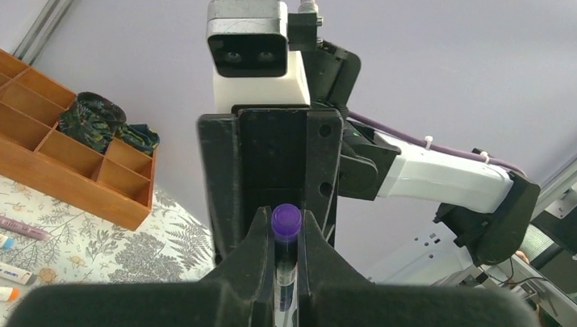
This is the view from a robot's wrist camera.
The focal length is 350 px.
sensor-to-spot at 4,317 distance	329 millimeters.
the spot at 405,18 distance from lens	697 millimeters.
the spot at 526,95 z-depth	700 millimeters.
the spot at 526,109 / the spot at 258,216 distance	775 millimeters.
the spot at 70,319 depth (from camera)	32 millimeters.
